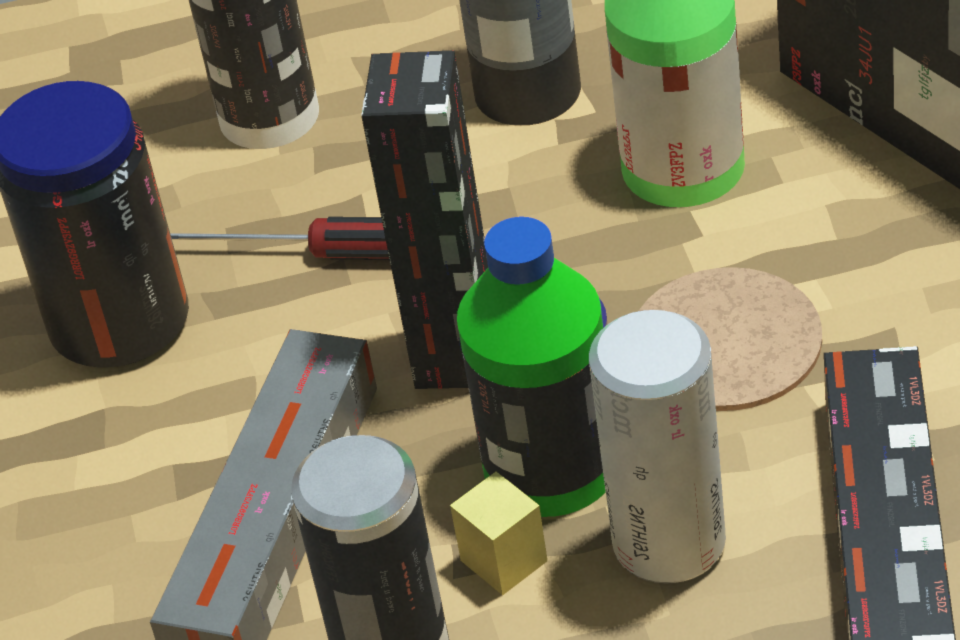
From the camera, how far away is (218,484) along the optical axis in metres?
1.27

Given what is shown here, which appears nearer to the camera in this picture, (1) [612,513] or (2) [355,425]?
(1) [612,513]

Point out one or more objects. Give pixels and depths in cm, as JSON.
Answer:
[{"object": "block", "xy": [499, 533], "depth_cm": 122.3}, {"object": "box", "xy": [425, 203], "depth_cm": 125.4}]

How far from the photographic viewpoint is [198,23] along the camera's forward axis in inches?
56.76

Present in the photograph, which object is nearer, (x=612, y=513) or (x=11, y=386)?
(x=612, y=513)

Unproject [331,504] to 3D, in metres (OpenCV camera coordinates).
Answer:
(-0.062, 0.077, 1.122)

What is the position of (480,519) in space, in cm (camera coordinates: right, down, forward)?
(0.0, 9.1, 123.0)

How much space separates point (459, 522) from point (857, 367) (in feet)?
0.67

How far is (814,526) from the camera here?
4.122 feet

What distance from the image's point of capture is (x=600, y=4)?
5.067ft

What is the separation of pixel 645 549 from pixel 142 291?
30.0cm

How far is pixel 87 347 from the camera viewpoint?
136.7cm

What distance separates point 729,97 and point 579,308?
0.718 feet

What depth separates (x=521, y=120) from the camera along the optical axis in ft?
4.84

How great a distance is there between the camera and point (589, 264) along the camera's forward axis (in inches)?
54.97

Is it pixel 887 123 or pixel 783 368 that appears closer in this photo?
pixel 783 368

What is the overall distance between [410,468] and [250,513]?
14.5 centimetres

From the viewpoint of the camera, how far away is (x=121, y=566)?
1.29m
